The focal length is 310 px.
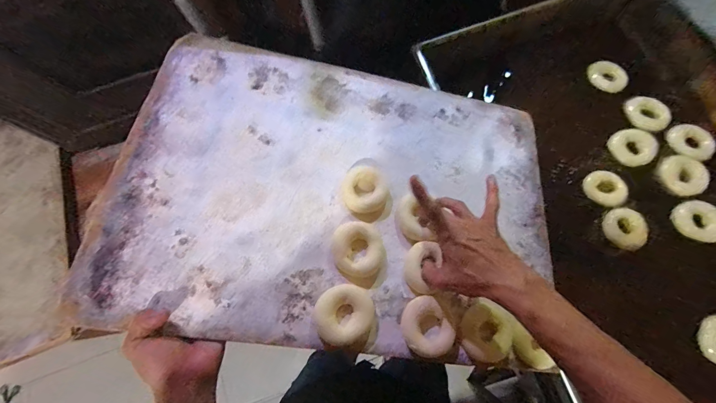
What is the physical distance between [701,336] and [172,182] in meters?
0.83

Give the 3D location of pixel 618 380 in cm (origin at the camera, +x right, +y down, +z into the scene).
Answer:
(21.1, 14.4, 25.3)

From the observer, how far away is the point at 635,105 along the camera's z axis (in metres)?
0.60

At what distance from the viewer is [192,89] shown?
1.467ft

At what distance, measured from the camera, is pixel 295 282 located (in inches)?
15.13

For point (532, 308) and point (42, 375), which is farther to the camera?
point (42, 375)

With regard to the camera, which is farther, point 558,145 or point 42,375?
point 42,375

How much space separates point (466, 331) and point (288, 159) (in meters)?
0.33

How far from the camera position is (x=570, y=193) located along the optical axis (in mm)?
585

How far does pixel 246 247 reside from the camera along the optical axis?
388 mm

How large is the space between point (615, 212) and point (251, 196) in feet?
2.00

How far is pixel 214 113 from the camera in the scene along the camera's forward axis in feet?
1.45

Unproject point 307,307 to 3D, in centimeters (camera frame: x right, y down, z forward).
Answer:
(-6.1, 12.7, 37.6)

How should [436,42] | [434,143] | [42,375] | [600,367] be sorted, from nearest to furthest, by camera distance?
[600,367], [434,143], [436,42], [42,375]

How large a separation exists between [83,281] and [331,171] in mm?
313

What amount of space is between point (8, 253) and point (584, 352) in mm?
1142

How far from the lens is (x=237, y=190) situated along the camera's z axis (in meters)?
0.41

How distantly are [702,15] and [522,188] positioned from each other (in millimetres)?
459

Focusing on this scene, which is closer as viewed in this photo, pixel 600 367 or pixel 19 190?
pixel 600 367

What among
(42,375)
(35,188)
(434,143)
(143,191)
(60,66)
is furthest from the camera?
(42,375)

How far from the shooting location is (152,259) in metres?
0.36

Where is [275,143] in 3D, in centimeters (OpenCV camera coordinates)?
(-11.7, -8.3, 44.7)

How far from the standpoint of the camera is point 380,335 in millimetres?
381
